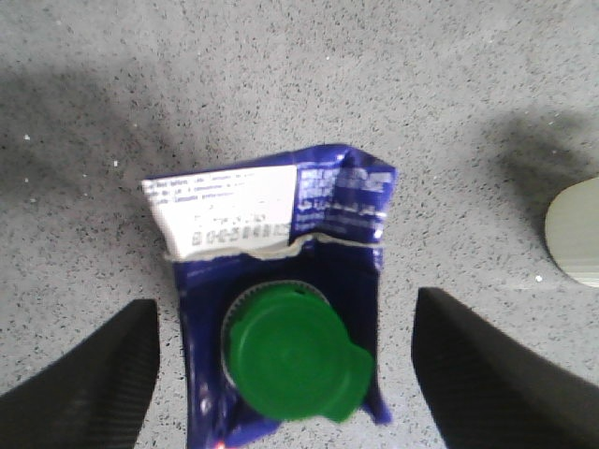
Please check if the green cap's width goes beyond 8.4 cm.
Answer:
Nope
Could you estimate how far the green cap is from the camera?
Answer:
The depth is 11.3 cm.
